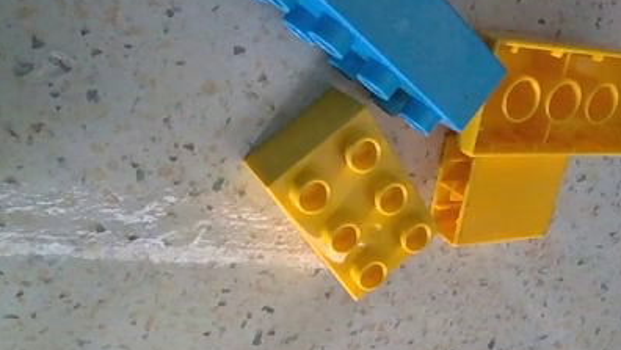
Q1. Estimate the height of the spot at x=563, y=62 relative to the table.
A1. 1.9cm

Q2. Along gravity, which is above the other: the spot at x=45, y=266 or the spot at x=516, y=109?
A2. the spot at x=516, y=109

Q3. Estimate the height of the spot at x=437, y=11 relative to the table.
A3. 3.1cm

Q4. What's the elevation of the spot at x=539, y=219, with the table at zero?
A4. 1.5cm

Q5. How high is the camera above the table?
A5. 14.6cm

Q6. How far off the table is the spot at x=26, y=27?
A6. 0.0cm

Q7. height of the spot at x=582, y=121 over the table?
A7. 2.0cm

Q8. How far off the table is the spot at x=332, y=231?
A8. 2.3cm

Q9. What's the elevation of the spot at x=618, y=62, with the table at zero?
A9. 2.0cm

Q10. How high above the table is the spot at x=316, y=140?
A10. 1.6cm

